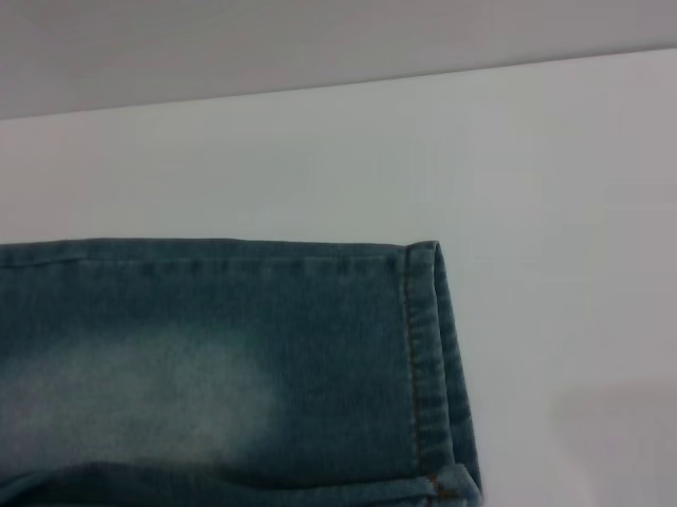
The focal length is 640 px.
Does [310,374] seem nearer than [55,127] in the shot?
Yes

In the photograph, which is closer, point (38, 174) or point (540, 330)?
point (540, 330)

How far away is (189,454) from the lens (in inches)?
12.36

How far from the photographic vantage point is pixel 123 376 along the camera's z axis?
34.5 centimetres

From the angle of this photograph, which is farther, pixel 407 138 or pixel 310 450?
pixel 407 138

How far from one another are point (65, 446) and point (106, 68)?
26.0cm

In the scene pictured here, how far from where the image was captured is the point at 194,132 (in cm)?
46.0

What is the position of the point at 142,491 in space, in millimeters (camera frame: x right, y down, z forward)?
(-86, 100, 273)

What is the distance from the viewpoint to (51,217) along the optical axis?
0.426m

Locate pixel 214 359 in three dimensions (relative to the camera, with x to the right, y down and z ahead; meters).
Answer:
(-0.070, 0.056, 0.343)

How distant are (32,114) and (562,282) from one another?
15.66 inches

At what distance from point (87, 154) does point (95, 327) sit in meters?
0.153

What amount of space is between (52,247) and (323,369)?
19.7 centimetres

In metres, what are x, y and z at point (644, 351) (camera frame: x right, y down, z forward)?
(0.146, 0.047, 0.316)

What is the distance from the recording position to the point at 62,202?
1.420 feet

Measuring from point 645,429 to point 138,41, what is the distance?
0.379m

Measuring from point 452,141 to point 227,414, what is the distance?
0.224 m

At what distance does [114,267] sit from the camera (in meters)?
0.388

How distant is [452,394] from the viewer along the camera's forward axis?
1.029 ft

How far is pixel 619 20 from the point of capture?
434 mm

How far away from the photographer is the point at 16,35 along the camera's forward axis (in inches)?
16.66
